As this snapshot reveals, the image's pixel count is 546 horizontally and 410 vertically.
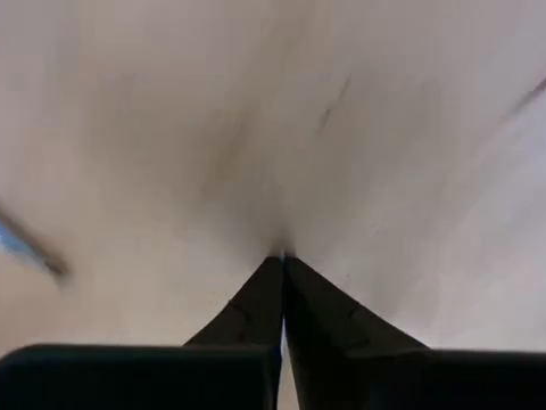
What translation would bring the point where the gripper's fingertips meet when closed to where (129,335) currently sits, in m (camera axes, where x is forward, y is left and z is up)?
(0.010, 0.050, -0.024)

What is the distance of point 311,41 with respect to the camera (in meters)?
0.084

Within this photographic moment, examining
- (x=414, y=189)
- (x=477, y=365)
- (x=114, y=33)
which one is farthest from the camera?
(x=414, y=189)

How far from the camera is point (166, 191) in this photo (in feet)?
0.322

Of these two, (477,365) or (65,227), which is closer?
(477,365)

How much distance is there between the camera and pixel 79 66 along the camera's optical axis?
83 mm

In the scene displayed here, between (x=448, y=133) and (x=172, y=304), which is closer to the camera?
(x=448, y=133)

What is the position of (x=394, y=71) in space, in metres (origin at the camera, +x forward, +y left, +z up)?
(0.088, -0.028, 0.031)

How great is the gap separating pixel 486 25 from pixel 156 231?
0.095 m

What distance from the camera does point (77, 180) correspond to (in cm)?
9.5

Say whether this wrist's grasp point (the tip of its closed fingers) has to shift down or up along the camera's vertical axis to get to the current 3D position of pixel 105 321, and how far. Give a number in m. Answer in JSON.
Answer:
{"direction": "down", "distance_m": 0.018}

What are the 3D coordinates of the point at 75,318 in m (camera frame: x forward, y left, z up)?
(0.116, 0.065, -0.037)

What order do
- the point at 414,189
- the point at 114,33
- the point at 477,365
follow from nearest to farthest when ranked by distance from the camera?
the point at 477,365 → the point at 114,33 → the point at 414,189

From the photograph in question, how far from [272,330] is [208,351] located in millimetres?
30

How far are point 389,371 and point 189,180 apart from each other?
69 mm

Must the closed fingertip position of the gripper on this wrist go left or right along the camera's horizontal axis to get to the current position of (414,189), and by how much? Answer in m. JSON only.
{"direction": "right", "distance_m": 0.036}

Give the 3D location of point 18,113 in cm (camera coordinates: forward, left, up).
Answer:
(8.7, 6.4, 2.3)

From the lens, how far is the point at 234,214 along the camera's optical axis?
102 millimetres

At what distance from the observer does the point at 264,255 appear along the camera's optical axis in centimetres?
10.8

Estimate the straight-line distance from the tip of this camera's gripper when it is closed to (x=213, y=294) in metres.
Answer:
0.022

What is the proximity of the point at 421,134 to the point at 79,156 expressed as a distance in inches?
3.45

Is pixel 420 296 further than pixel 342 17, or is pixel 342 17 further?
pixel 420 296

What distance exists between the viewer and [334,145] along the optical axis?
95 mm

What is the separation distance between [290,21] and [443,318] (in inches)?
3.94

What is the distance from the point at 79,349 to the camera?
0.034 meters

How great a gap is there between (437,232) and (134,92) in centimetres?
8.9

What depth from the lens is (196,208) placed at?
3.96 inches
